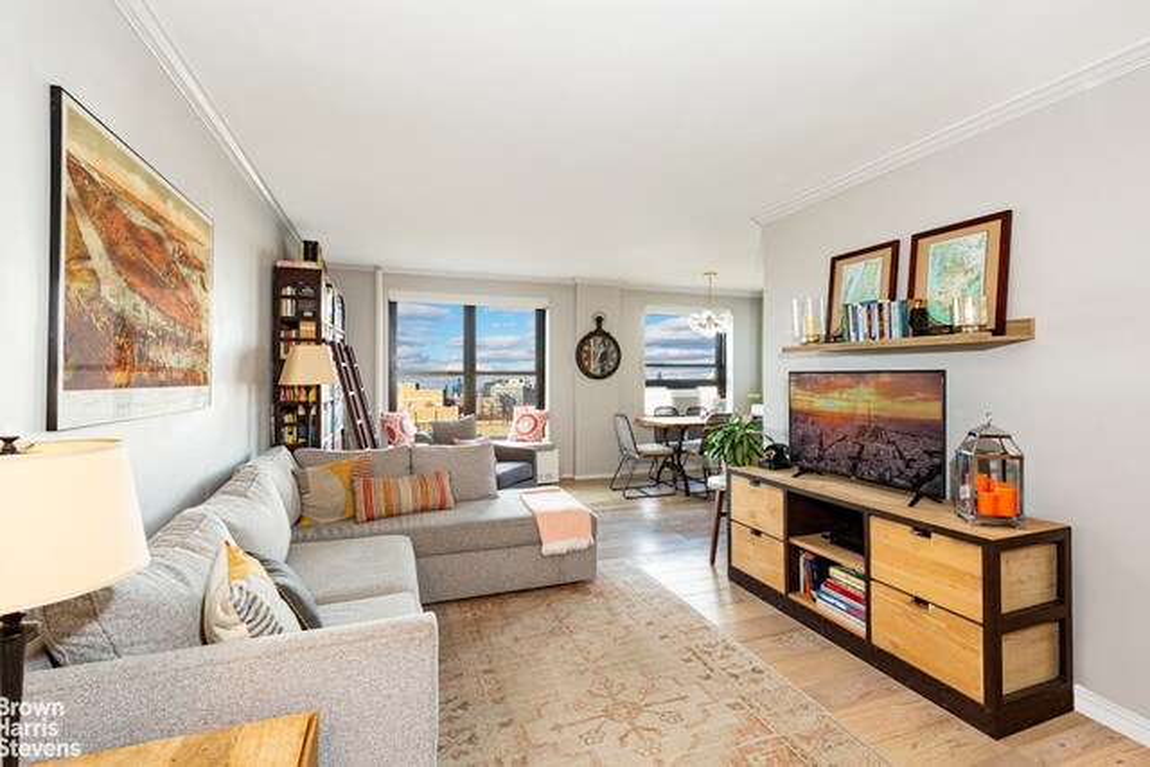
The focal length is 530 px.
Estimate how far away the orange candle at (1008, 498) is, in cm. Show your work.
Edges: (1006, 482), (1008, 518)
Actual size ≈ 13.8 cm
Apparent size = √((1008 - 1006)² + (518 - 482)²) = 36 px
Distance = focal length · actual size / apparent size = 530 · 13.8 / 36 = 203.2 cm
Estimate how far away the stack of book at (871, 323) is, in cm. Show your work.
Edges: (841, 321), (909, 318)
Actual size ≈ 34.0 cm
Apparent size = √((909 - 841)² + (321 - 318)²) = 68 px
Distance = focal length · actual size / apparent size = 530 · 34.0 / 68 = 265.0 cm
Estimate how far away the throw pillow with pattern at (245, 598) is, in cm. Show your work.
Edges: (228, 539), (228, 642)
Actual size ≈ 24.8 cm
Apparent size = 642 - 539 = 103 px
Distance = focal length · actual size / apparent size = 530 · 24.8 / 103 = 127.6 cm
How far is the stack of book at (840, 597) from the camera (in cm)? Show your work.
Edges: (815, 591), (866, 622)
Actual size ≈ 29.1 cm
Apparent size = √((866 - 815)² + (622 - 591)²) = 60 px
Distance = focal length · actual size / apparent size = 530 · 29.1 / 60 = 257.1 cm
